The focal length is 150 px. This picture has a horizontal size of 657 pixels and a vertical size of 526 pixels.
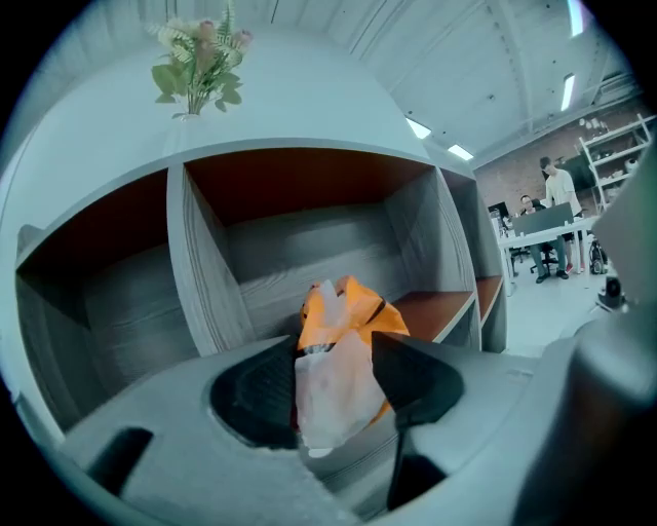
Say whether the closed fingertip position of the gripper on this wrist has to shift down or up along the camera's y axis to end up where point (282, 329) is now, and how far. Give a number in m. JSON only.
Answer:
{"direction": "down", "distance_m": 0.041}

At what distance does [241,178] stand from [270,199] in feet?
0.183

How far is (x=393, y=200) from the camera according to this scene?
0.285 metres

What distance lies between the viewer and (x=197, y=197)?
0.320 ft

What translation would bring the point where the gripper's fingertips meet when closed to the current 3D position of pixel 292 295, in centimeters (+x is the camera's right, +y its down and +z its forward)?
(-6.3, -0.6, 10.4)

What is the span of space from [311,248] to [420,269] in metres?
0.208

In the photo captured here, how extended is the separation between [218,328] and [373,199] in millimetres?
302

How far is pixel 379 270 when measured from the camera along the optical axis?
28.1 centimetres

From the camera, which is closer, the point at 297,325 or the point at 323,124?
the point at 297,325

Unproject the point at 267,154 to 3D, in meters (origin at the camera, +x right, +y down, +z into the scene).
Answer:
(-0.050, -0.085, 0.103)

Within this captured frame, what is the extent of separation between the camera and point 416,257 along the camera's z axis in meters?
0.276

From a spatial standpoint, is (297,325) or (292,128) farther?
(292,128)

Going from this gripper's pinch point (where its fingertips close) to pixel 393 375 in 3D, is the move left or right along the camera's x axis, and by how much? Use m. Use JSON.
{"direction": "right", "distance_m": 0.026}

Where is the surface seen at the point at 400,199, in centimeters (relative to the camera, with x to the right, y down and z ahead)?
(13.4, -11.9, 26.9)

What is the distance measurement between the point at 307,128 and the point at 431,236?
0.325m

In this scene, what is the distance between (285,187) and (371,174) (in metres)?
0.111

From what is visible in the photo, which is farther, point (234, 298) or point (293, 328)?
point (293, 328)

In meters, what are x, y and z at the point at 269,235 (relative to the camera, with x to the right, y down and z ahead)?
(-0.088, -0.038, 0.212)

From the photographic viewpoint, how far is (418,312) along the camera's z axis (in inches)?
8.13

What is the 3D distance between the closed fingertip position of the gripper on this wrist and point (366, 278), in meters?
0.169

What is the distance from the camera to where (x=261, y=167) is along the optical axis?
11.6 centimetres

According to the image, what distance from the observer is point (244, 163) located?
10.3 cm

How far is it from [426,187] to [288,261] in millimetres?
249

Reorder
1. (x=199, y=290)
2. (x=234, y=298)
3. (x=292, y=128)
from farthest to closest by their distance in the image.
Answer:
(x=292, y=128)
(x=234, y=298)
(x=199, y=290)

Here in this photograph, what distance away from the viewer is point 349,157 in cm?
14.0

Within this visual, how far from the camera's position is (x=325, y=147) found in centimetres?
11.8

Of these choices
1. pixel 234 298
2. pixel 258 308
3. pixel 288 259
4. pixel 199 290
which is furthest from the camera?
pixel 288 259
